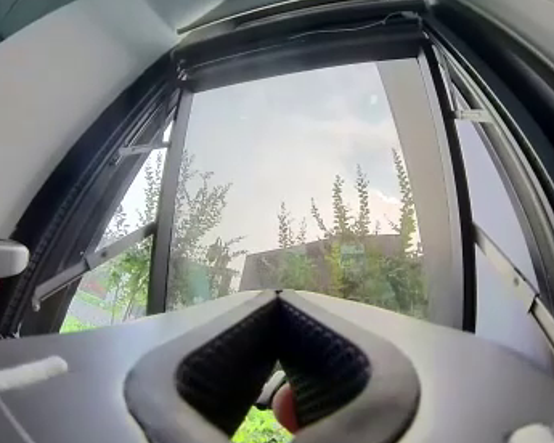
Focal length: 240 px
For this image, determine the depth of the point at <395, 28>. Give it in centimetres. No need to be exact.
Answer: 42 cm.
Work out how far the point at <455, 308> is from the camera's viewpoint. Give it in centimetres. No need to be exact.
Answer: 40 cm.
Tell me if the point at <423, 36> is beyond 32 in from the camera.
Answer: Nope.
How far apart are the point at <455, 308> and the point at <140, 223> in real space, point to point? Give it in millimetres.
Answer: 692 mm.
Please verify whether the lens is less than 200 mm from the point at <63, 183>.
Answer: Nope.
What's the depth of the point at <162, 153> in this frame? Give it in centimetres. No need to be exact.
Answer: 61 cm.
